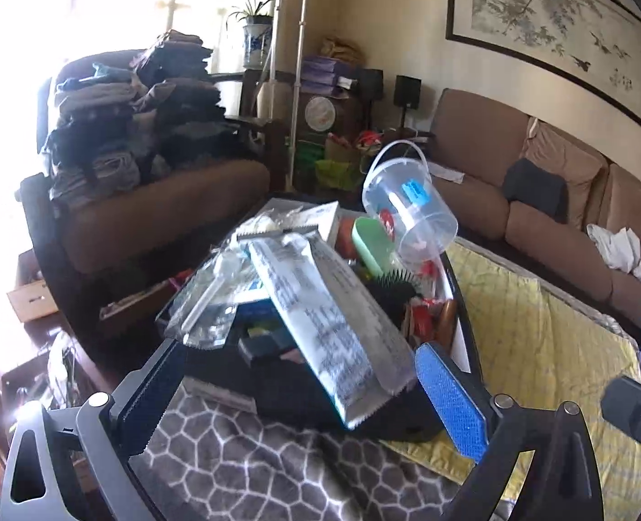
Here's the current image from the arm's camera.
### How far back from the lens is the yellow checked cloth at 535,343?
a: 53.4 in
b: 8.0 in
c: 15.0 in
d: 28.3 in
c

### Of the surface at 136,263 and the green brush at 372,243, which is a longer way from the camera?
a: the green brush at 372,243
b: the surface at 136,263
b

### Straight-line distance, the silver foil packet at 331,321 to the grey patterned blanket at 262,471?
a: 14.4 in
b: 6.7 in
c: 9.8 in
b

### Who's farther from the camera here, the surface at 212,328 or the black spiky brush at 392,296?
a: the black spiky brush at 392,296
b: the surface at 212,328
a

